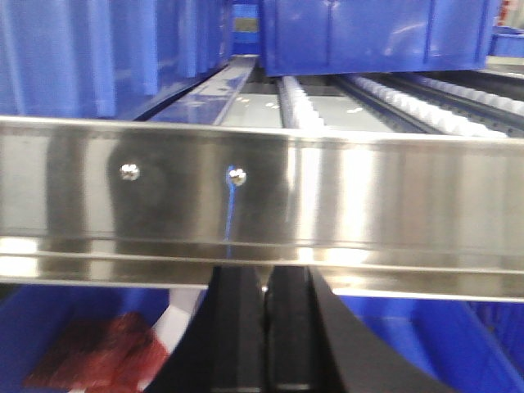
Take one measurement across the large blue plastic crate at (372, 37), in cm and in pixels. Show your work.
Actual size ≈ 41.9 cm
Edge pixels: (262, 37), (490, 37)
Apparent size = 490 - 262 = 228 px
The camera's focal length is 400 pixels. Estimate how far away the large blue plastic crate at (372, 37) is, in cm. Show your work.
Distance from the camera = focal length × actual size / apparent size = 400 × 41.9 / 228 = 73.5 cm
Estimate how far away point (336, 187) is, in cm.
20.9
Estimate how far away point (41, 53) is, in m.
0.215
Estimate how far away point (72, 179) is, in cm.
20.9
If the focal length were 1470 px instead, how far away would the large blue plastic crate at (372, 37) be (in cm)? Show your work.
Distance from the camera = focal length × actual size / apparent size = 1470 × 41.9 / 228 = 270.1 cm
